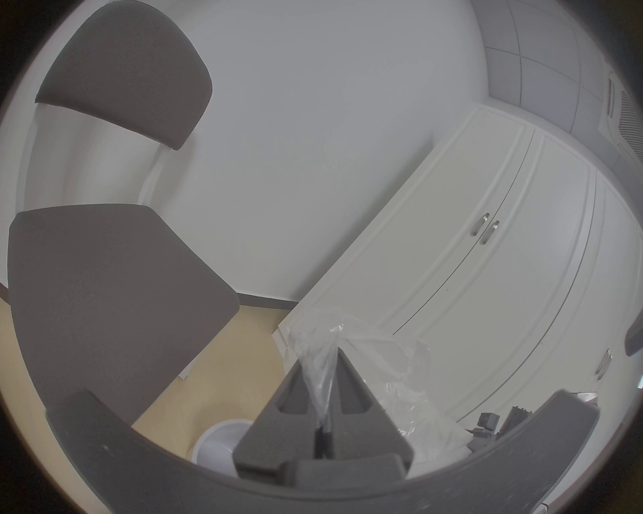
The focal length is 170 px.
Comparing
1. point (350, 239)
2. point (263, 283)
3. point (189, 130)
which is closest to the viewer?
point (189, 130)

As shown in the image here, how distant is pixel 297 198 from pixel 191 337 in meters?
0.639

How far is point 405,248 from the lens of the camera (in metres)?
0.633

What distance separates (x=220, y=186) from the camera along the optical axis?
0.522m

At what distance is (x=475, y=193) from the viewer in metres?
0.513

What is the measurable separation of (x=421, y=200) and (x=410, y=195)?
0.188ft

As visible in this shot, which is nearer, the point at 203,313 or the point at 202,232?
the point at 203,313

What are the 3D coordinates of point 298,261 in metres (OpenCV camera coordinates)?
(-0.130, 0.024, 0.989)

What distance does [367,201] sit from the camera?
0.951 m

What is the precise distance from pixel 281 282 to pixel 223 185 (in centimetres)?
64.8

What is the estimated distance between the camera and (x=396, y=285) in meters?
0.615

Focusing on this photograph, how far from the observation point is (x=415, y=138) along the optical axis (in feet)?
2.639

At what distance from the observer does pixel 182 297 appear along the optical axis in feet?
0.776

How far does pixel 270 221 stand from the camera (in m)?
0.720

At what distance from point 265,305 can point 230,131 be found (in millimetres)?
942

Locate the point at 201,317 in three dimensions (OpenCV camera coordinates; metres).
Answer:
(-0.199, 0.098, 0.243)

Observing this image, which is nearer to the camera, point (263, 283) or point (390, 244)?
point (390, 244)

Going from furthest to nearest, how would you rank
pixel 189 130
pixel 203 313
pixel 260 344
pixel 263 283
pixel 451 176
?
pixel 263 283
pixel 260 344
pixel 451 176
pixel 189 130
pixel 203 313

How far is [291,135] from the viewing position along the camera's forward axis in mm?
529

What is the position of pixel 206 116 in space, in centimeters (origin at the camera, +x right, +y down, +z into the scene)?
(-33.3, -40.7, 35.5)

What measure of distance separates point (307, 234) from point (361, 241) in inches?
11.14

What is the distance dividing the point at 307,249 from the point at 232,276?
0.420 metres

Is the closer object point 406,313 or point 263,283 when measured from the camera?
point 406,313
